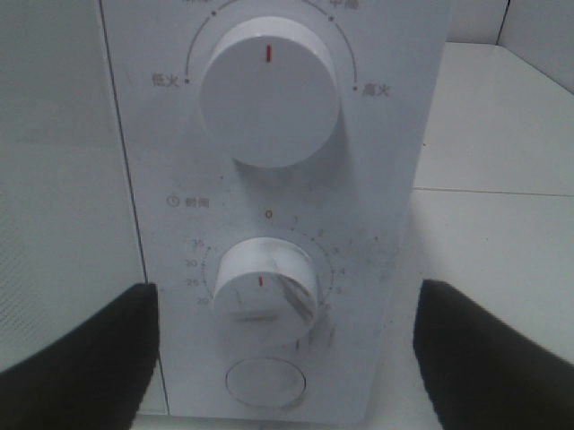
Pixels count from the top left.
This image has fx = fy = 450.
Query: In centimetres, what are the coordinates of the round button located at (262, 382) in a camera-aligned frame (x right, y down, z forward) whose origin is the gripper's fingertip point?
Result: (-1.1, 5.1, 8.0)
